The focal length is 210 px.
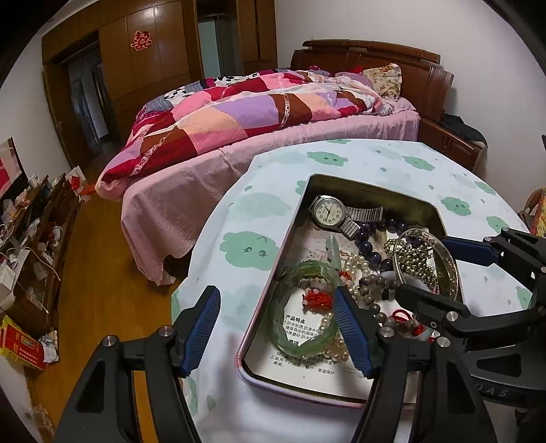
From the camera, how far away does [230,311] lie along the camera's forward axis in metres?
0.156

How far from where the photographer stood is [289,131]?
2.662ft

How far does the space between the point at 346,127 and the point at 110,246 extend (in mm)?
1546

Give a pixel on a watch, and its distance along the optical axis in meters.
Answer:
[328, 210], 0.219 meters

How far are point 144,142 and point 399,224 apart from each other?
858mm

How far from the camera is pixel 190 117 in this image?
27.76 inches

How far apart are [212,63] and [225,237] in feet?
13.363

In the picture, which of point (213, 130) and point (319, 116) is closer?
point (213, 130)

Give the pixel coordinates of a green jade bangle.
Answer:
[300,317]

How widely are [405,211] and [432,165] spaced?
23.1cm

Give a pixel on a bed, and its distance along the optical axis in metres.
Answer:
(273, 112), 0.775 metres

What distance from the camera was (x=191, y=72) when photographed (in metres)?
2.143

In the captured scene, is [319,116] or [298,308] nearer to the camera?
[298,308]

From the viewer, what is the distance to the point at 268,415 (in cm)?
10.0

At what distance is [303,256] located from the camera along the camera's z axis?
0.193 metres

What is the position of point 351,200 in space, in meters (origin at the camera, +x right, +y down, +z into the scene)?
(0.084, -0.038, 0.220)

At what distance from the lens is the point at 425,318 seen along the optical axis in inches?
3.51

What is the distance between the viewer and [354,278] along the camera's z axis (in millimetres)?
172

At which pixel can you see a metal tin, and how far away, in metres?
(372, 191), 0.204 metres

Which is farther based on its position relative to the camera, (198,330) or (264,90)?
(264,90)

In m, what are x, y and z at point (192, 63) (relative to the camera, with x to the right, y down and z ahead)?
(-1.150, -2.378, 2.005)
